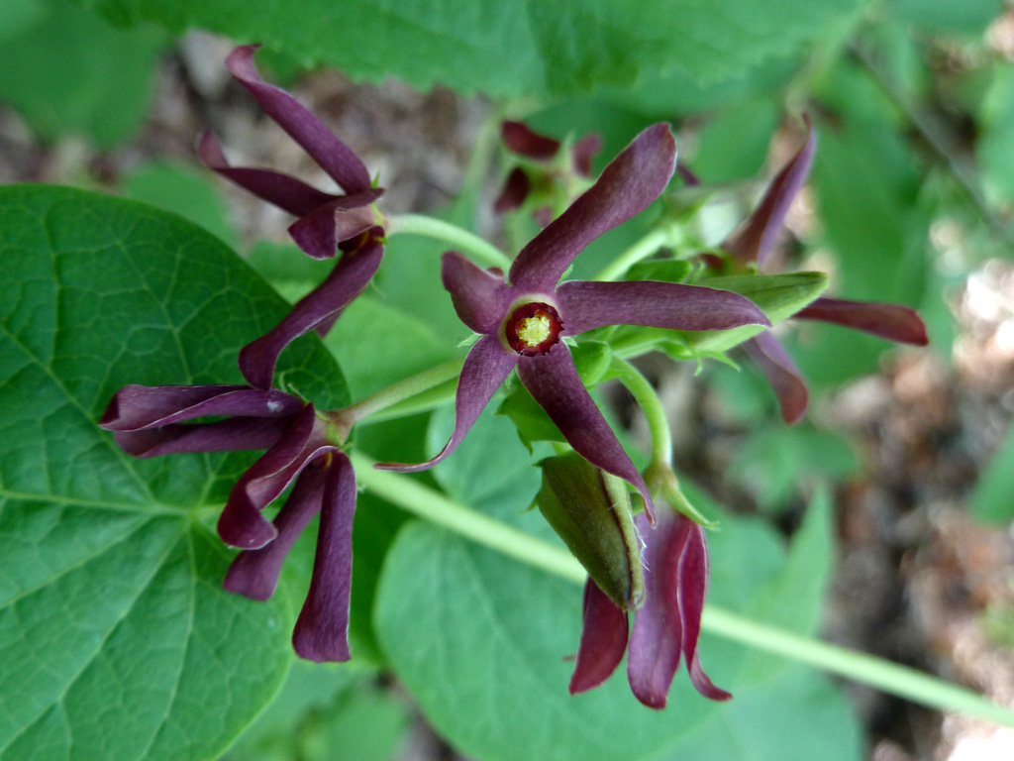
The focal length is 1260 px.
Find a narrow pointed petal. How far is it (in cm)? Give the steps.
Position in the image: (654, 306)
Endpoints: (560, 302), (765, 317)
Size in the image = √((765 − 560)² + (317 − 302)²) = 206 px
Actual size ≈ 1.2 cm
Distance = focal length × actual size / size in the image = 1260 × 1.2 / 206 = 7.3 cm
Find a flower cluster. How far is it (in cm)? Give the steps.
Position in the image: (501, 350)
Endpoints: (118, 392), (921, 338)
Size in the image = √((921 − 118)² + (392 − 338)²) = 805 px
Actual size ≈ 4.9 cm
Distance = focal length × actual size / size in the image = 1260 × 4.9 / 805 = 7.7 cm
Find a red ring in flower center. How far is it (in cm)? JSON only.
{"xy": [533, 328], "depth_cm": 7.4}
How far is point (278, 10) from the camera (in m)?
0.098
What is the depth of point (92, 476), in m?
0.087
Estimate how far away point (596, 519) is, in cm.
7.5
